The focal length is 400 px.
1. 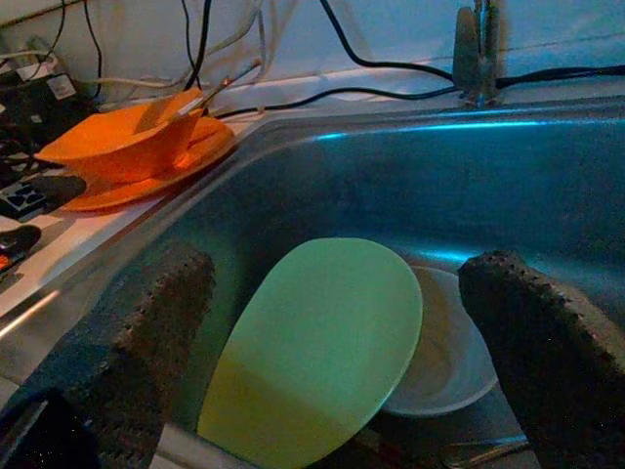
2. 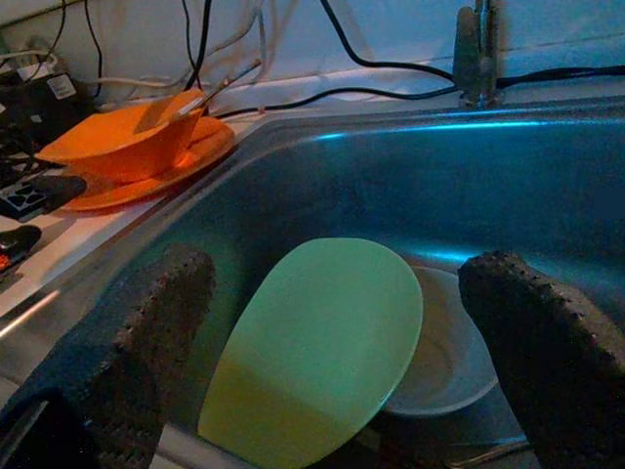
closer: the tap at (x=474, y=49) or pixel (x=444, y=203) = the tap at (x=474, y=49)
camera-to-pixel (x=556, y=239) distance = 383 mm
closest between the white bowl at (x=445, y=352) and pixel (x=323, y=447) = pixel (x=323, y=447)
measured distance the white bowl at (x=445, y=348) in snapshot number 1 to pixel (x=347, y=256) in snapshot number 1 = 118 mm
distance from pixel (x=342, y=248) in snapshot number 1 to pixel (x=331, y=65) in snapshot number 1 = 258 mm
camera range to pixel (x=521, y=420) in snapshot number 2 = 79 mm
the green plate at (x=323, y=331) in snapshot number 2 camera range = 329 mm
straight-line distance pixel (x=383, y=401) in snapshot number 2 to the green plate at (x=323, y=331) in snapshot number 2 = 92 mm
